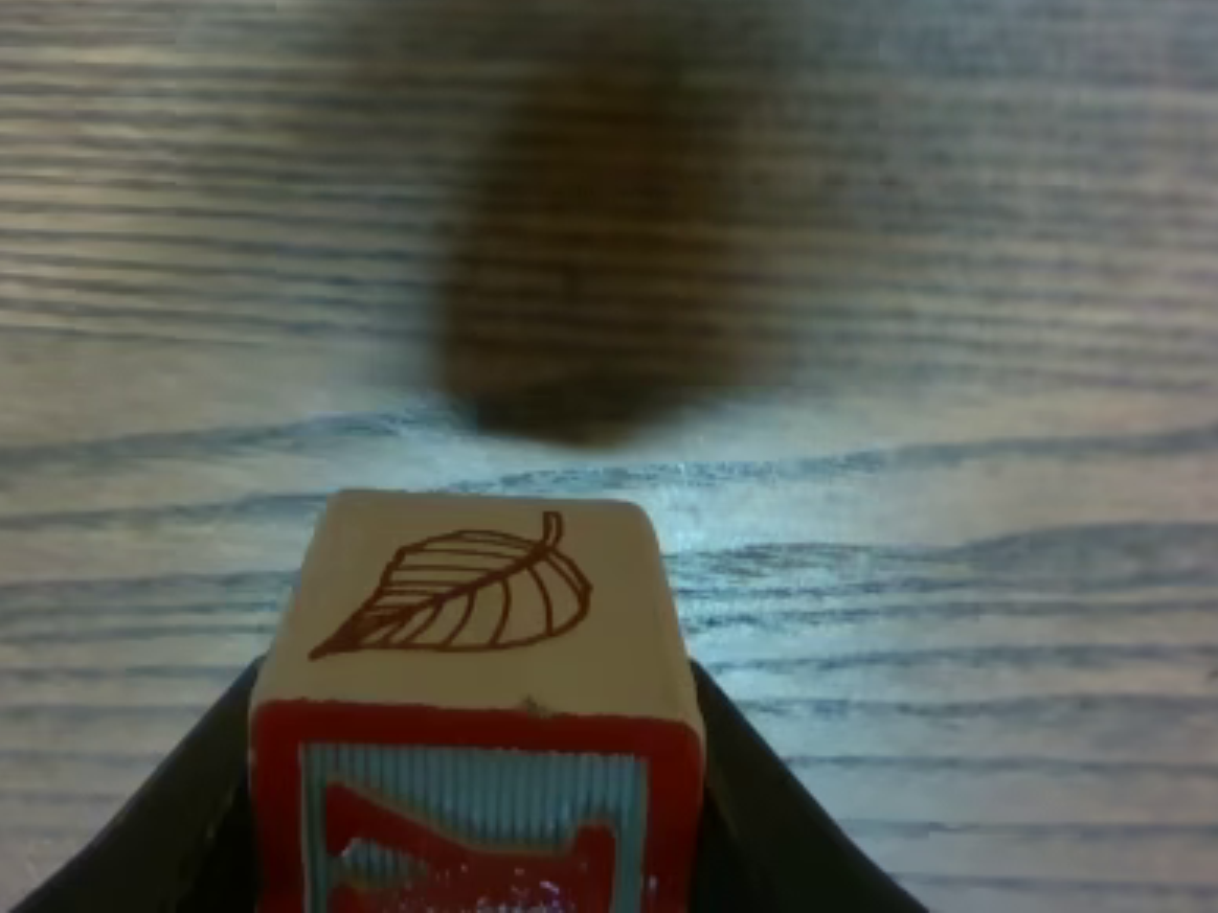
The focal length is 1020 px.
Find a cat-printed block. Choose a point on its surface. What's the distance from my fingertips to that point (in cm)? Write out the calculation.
Where the fingertips would meet: pixel (465, 717), depth ≈ 9.5 cm
Cat-printed block: pixel (481, 745), depth ≈ 6.6 cm
Forward = object depth − fingertip depth = 6.6 − 9.5 = -2.9 cm
Right of the fingertips ≈ 0.1 cm
Down from the fingertips ≈ -0.9 cm
Total distance = √(forward² + right² + down²) = √((-2.9)² + 0.1² + (-0.9)²) = 3.0 cm
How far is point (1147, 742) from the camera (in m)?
0.125
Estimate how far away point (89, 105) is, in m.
0.119
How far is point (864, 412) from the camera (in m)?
0.116
